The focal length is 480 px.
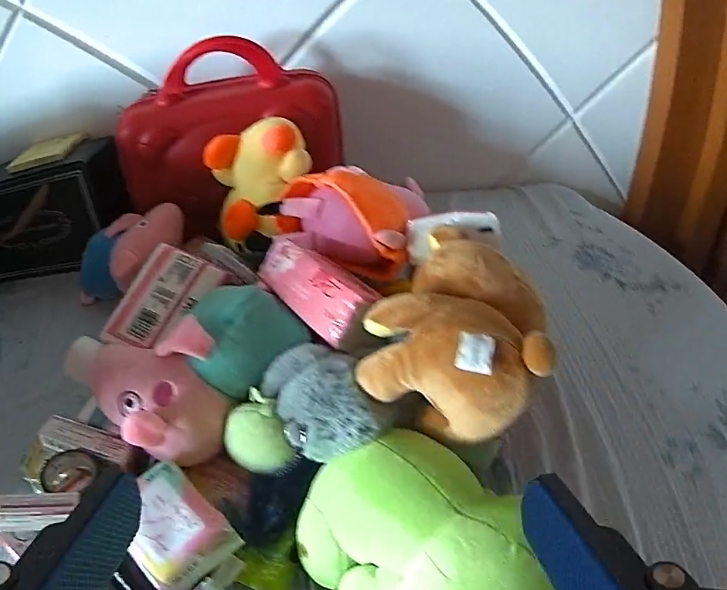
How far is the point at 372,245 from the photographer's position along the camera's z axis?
434 mm

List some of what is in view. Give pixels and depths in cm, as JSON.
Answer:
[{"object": "green plush", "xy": [429, 560], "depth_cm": 23.6}, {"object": "brown bear plush", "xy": [460, 344], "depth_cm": 27.6}]

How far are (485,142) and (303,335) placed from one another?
1.896 feet

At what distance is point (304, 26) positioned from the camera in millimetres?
638

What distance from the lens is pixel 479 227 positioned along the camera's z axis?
43.6 cm

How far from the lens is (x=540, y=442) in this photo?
417 millimetres

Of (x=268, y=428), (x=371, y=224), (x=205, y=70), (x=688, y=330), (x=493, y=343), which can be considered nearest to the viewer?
(x=493, y=343)

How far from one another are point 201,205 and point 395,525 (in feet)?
1.550

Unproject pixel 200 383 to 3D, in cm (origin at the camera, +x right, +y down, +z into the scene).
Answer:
(-12.8, 6.9, 35.3)

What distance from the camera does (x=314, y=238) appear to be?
0.446 m

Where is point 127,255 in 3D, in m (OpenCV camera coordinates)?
(-0.275, -0.052, 0.509)

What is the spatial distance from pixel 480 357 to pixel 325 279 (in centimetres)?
15.1

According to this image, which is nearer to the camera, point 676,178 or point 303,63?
point 303,63

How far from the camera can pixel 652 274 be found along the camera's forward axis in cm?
63.5

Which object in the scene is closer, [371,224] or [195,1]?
[371,224]

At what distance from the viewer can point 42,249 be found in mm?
636

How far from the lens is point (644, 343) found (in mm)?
522

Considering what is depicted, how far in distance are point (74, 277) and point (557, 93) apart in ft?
2.898
